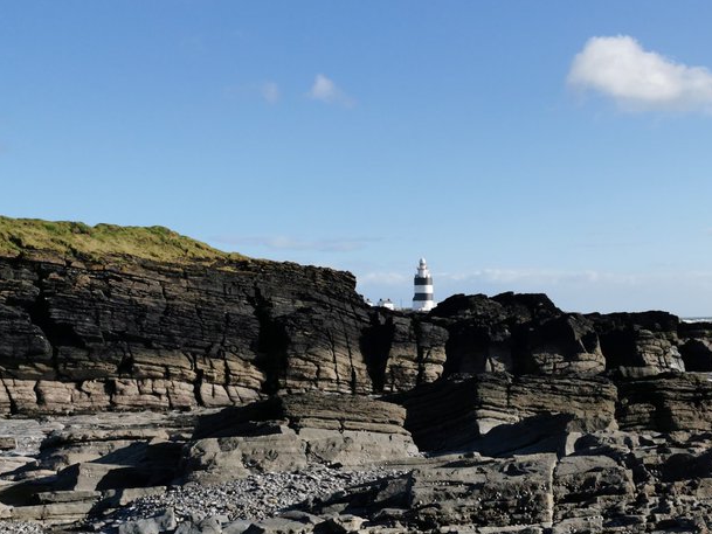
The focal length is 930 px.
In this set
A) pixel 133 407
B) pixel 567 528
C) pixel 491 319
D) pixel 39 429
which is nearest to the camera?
pixel 567 528

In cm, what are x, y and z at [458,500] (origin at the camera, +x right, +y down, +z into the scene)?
(157, 359, 1392)

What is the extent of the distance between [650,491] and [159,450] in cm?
1104

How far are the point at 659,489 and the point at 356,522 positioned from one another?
5856 mm

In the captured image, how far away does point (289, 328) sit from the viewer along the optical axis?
43.0m

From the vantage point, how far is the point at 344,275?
47352mm

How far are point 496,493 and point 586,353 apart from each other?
120 ft

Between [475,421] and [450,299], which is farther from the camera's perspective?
[450,299]

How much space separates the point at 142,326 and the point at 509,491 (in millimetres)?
28728

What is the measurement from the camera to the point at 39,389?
126 ft

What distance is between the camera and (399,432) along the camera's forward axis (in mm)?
23341

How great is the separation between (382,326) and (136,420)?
15.3 meters

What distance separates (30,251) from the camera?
4379 centimetres

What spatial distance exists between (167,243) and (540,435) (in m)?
35.1

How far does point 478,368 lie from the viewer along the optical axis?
47.5 metres

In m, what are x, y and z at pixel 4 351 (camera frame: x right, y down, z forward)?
(-13.42, 3.38, 38.13)

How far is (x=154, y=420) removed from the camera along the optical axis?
3390 centimetres

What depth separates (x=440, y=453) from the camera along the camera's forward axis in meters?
22.6

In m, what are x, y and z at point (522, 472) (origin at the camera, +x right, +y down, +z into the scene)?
(2.71, 3.37, 14.79)

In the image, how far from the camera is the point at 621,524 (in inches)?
536

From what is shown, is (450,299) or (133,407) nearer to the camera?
(133,407)

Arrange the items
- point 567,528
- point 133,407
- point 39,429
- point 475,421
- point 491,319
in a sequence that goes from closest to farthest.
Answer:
point 567,528 → point 475,421 → point 39,429 → point 133,407 → point 491,319

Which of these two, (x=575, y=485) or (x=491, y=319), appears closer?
(x=575, y=485)
